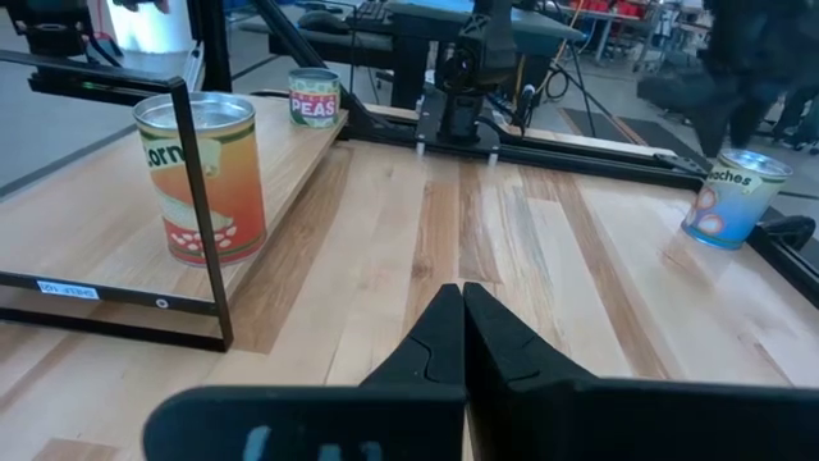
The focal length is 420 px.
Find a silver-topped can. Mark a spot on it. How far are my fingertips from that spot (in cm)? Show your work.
Where the fingertips would meet: at (453, 305), depth ≈ 10.9 cm
Silver-topped can: at (314, 81), depth ≈ 49.0 cm
Ahead = object depth - fingertip depth = 49.0 - 10.9 = 38.1 cm
Right of the fingertips ≈ -12.8 cm
Down from the fingertips ≈ -20.0 cm
Total distance = sqrt(ahead^2 + right^2 + down^2) = sqrt(38.1^2 + (-12.8)^2 + (-20.0)^2) = 44.9 cm
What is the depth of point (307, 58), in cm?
56.9
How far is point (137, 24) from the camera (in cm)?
340.0
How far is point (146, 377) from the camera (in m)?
0.26
